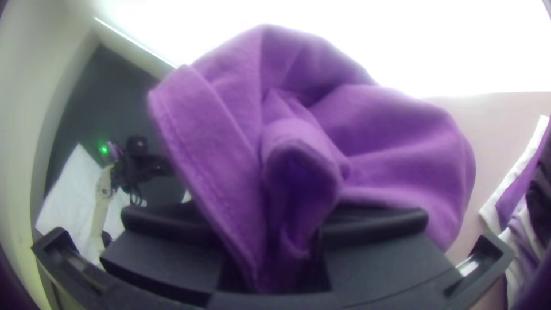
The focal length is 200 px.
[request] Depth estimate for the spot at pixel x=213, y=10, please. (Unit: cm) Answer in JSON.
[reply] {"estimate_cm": 50.2}
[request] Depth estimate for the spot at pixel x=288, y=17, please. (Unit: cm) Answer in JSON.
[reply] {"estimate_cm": 44.5}
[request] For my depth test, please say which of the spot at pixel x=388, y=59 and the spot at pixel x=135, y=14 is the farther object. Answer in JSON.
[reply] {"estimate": "spot at pixel x=135, y=14"}
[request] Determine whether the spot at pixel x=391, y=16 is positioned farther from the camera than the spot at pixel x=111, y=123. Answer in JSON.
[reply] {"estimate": false}
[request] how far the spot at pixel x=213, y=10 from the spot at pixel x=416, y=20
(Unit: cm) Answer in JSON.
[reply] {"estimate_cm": 55.1}
